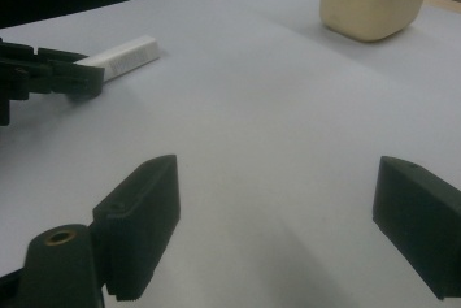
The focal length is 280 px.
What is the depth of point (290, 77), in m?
0.253
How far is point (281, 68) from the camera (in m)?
0.265
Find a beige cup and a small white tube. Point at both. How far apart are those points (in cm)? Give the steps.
Beige cup: pixel (368, 18), depth: about 26.5 cm
Small white tube: pixel (121, 59), depth: about 26.6 cm
Offset in the image plane: about 23.6 cm
Depth offset = 26.6 - 26.5 = 0.1 cm
Total distance = sqrt(offset in the image plane^2 + depth offset^2) = sqrt(23.6^2 + 0.1^2) = 23.6 cm
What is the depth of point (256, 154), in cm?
19.2
